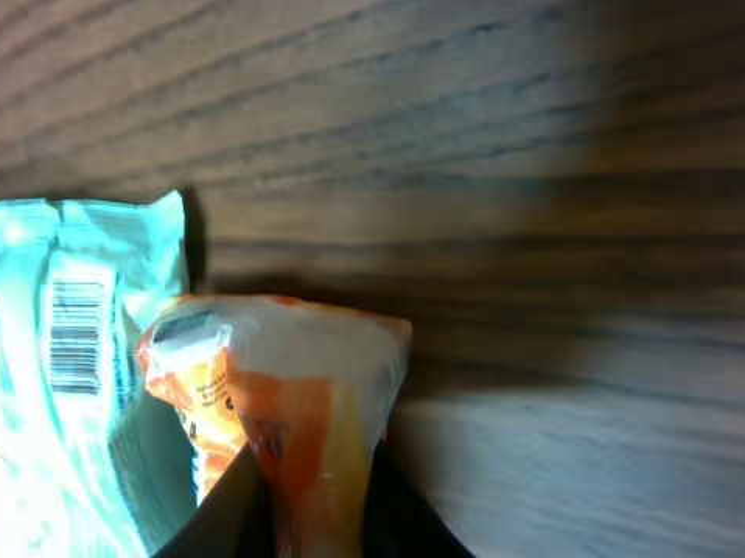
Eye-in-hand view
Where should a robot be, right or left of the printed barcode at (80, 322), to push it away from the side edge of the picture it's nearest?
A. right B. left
B
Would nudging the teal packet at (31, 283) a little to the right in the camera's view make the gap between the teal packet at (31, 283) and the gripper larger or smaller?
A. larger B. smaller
B
